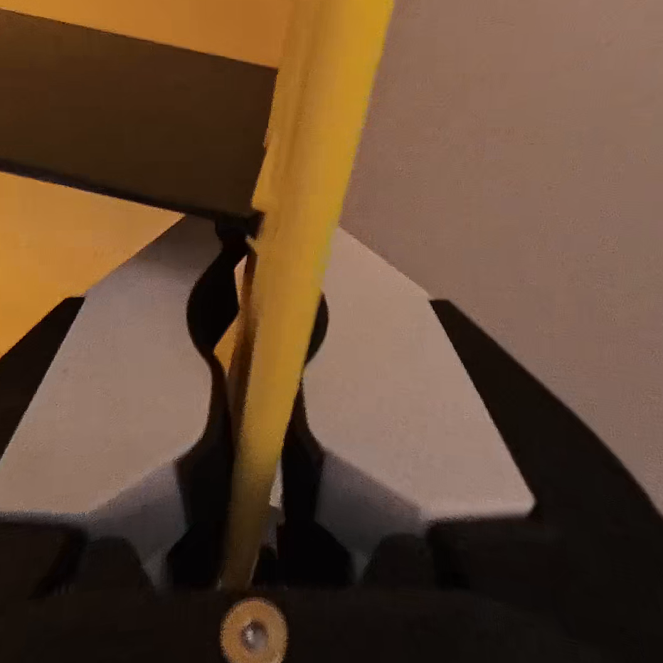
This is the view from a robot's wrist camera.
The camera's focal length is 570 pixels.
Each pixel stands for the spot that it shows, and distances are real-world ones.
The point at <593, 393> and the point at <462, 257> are 12.7 cm apart.
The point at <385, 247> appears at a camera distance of 38.3 cm.
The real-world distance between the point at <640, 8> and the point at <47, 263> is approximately 32.7 cm.
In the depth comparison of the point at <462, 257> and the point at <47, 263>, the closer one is the point at <47, 263>.
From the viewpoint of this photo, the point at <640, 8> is 30.5 cm away.
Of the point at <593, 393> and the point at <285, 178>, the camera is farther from the point at <593, 393>.
